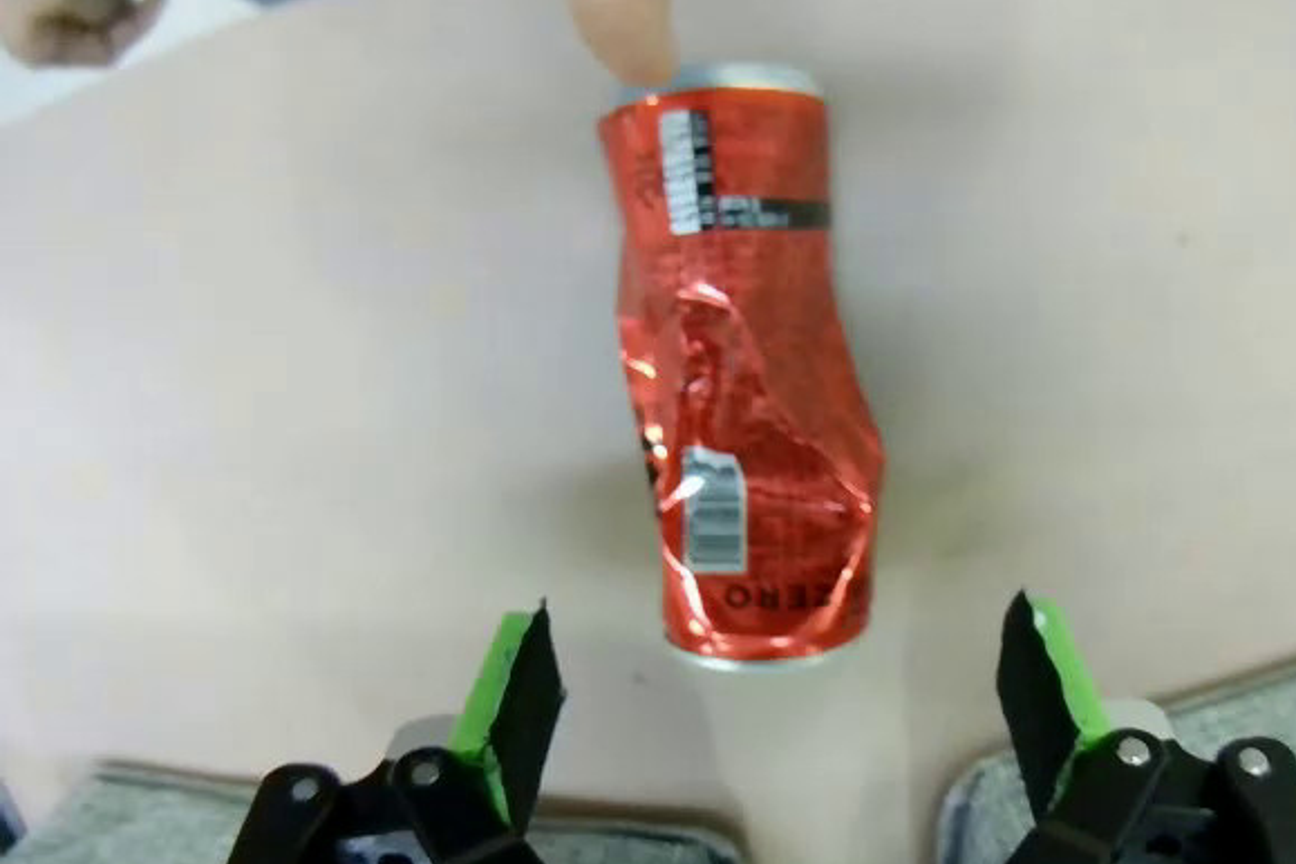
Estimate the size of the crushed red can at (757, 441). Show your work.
Real size ≈ 12.2 cm
Edges: (699, 70), (792, 658)
Size in pixels = √((792 - 699)² + (658 - 70)²) = 595 px
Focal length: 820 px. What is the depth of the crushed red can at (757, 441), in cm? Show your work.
Distance from the camera = focal length · real size / size in pixels = 820 · 12.2 / 595 = 16.8 cm
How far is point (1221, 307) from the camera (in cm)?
19.8
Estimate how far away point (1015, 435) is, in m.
0.208
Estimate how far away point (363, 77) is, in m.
0.197
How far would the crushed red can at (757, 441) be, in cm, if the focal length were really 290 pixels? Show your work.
Distance from the camera = focal length · real size / size in pixels = 290 · 12.2 / 595 = 5.9 cm
